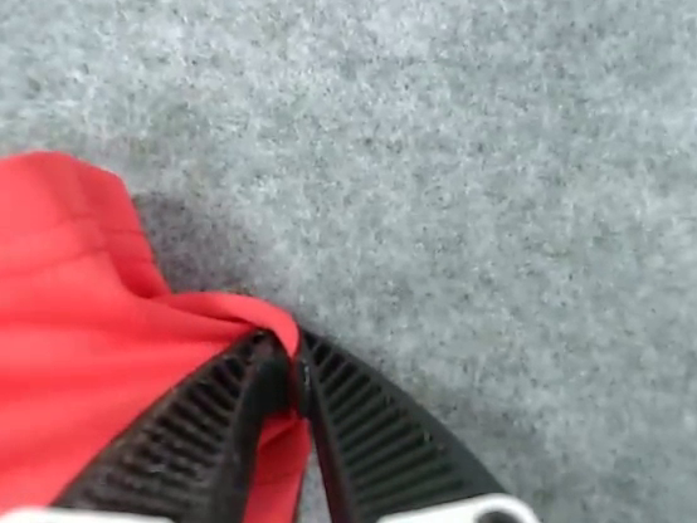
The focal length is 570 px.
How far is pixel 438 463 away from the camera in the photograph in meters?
0.09

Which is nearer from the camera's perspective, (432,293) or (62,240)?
(62,240)

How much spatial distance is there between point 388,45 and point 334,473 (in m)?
0.10

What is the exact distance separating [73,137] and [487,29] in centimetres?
10.0

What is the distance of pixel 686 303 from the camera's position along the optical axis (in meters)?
0.14

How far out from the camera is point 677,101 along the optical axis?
5.65 inches

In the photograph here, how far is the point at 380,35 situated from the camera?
136 millimetres

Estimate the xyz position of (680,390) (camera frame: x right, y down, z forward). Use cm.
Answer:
(7.8, 3.0, 13.8)

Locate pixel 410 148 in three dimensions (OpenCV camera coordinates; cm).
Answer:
(1.5, -2.7, 13.5)

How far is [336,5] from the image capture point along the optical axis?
5.34 inches

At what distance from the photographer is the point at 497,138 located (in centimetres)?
13.8

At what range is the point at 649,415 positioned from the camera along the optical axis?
137 millimetres

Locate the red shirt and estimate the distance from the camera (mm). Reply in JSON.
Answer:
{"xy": [32, 297], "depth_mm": 115}

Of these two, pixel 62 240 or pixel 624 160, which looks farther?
pixel 624 160

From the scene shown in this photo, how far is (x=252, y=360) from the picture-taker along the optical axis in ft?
0.38

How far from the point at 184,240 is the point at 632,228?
0.11 m

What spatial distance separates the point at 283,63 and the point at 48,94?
54mm
